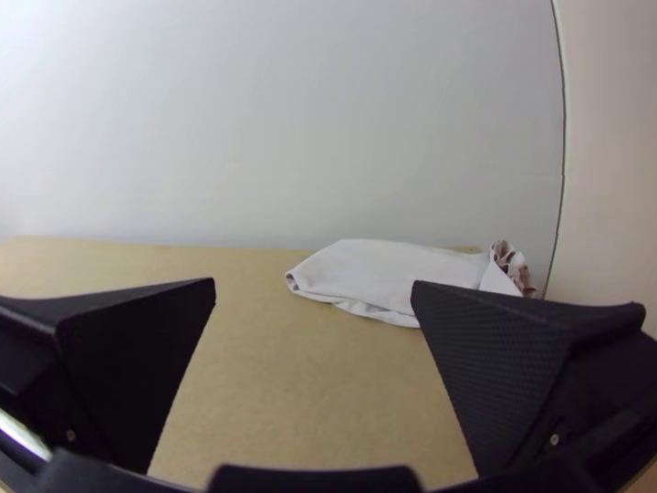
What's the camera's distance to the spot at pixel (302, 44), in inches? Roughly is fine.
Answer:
roughly 19 in
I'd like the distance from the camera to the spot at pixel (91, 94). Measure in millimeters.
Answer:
roughly 489 mm
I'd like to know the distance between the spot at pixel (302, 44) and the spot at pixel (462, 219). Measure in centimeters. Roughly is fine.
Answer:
roughly 46 cm
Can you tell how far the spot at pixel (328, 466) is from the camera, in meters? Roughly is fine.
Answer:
roughly 0.18 m
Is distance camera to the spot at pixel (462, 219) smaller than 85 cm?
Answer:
yes
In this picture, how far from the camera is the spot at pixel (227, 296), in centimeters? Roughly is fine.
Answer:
roughly 40 cm
